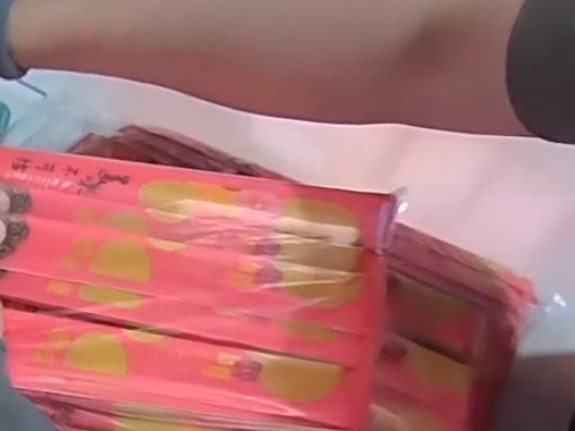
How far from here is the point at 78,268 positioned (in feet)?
1.007

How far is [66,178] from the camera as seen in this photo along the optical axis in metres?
0.320

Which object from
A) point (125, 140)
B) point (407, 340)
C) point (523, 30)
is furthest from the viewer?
point (125, 140)

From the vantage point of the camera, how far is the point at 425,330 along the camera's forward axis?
373mm

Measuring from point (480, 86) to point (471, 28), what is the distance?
25mm

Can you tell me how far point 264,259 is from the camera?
0.320 meters

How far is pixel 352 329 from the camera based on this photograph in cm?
32.1

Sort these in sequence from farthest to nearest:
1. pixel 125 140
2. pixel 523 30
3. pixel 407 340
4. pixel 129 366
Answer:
pixel 125 140, pixel 407 340, pixel 129 366, pixel 523 30

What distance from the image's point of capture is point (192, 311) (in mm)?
311

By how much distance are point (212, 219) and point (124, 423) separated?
0.361ft

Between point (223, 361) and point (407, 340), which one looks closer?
point (223, 361)

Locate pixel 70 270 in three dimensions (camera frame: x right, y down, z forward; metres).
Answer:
(-0.106, 0.027, 0.306)

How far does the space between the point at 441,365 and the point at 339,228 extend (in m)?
0.097

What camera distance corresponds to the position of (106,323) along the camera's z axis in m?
0.307

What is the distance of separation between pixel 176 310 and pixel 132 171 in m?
0.079

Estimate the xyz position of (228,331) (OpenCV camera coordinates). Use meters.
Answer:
(-0.029, 0.057, 0.313)

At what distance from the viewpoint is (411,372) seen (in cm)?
36.1

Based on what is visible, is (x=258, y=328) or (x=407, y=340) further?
(x=407, y=340)

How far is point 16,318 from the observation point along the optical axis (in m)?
0.303

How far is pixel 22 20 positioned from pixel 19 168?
7.4cm

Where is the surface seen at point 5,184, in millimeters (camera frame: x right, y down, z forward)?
(-143, -16, 313)

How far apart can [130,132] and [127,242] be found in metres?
0.128
